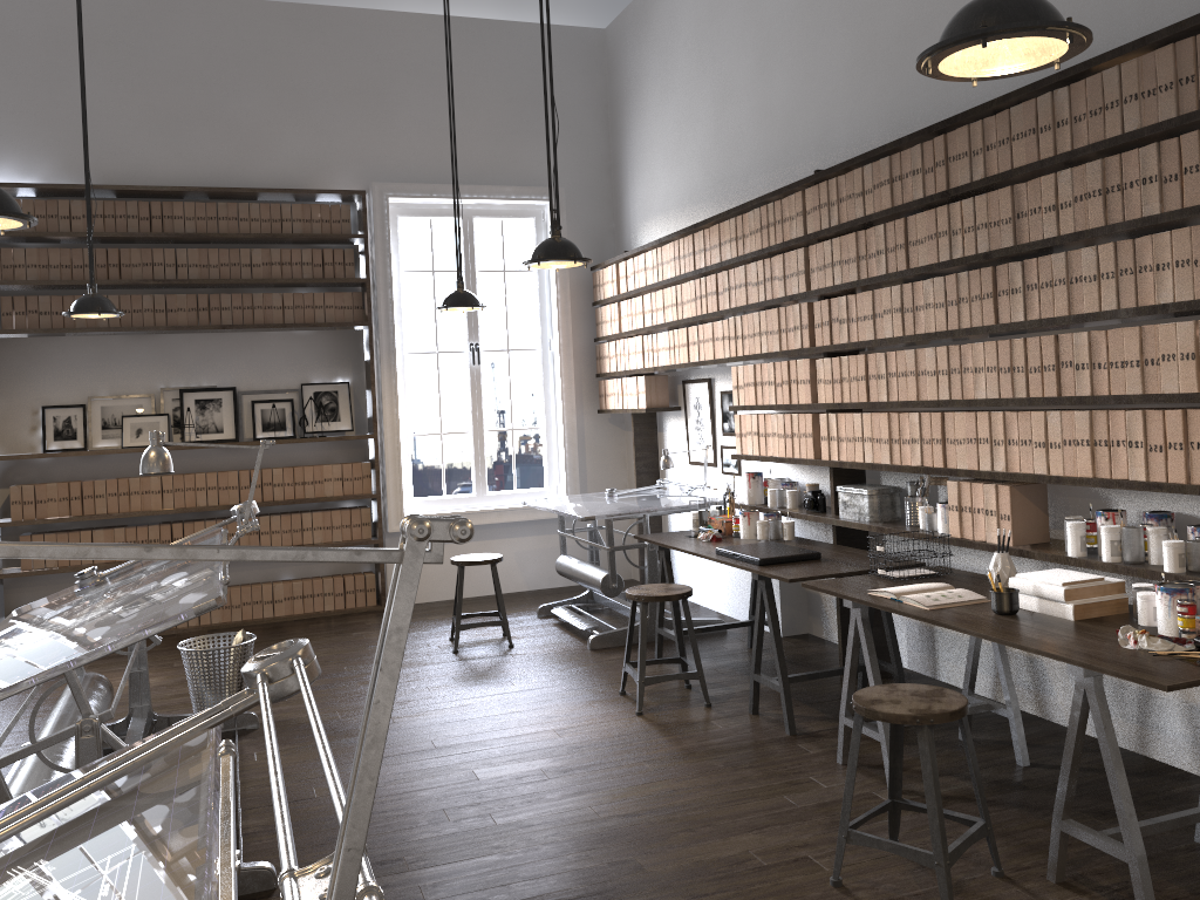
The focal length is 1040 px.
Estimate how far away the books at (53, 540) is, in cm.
683.6
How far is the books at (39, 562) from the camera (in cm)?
680.8
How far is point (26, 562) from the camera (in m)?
6.75
